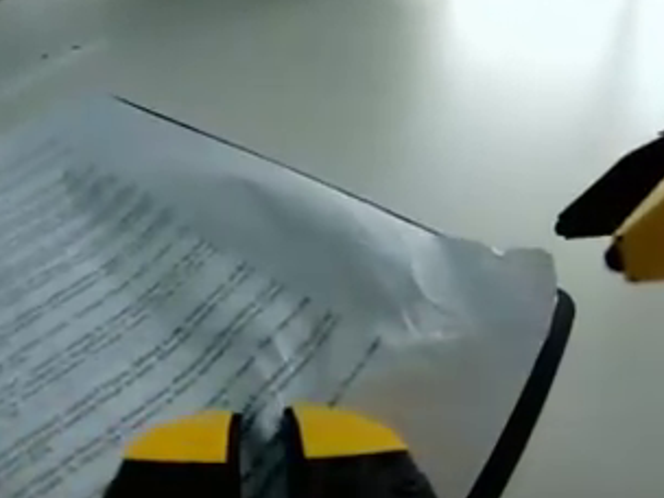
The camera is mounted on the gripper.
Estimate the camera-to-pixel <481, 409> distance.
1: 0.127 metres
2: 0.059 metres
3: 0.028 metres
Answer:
1
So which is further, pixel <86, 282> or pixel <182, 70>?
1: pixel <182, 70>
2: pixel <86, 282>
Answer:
1
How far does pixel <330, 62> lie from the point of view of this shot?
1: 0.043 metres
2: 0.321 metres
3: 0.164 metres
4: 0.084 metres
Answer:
2
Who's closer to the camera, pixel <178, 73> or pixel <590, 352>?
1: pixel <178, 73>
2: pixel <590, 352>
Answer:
2
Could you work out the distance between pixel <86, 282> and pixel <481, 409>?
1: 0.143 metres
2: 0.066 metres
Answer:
1
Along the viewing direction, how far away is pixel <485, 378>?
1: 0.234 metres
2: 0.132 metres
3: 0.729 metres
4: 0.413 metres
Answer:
2
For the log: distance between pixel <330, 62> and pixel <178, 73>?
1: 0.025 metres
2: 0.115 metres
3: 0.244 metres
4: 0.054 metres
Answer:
2
